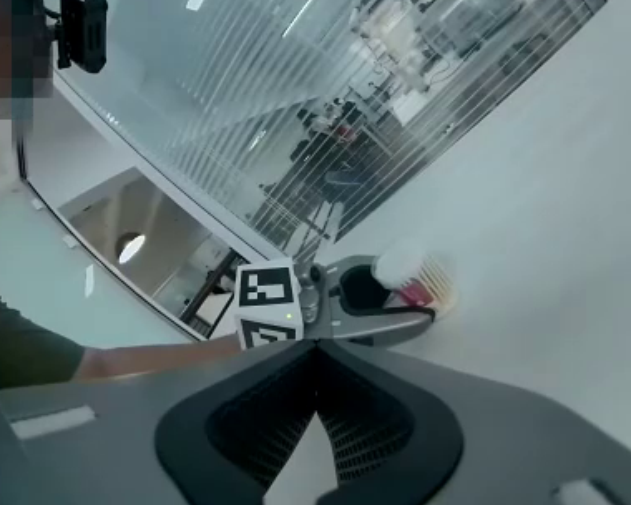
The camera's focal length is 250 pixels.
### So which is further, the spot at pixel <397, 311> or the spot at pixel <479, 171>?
The spot at pixel <479, 171>

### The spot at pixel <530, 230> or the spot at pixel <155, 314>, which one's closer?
The spot at pixel <530, 230>

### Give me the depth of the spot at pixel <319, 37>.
Approx. 39.4 cm

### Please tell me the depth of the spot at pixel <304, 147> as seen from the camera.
Approx. 54.4 cm

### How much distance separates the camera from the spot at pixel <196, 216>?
Approx. 69.6 cm

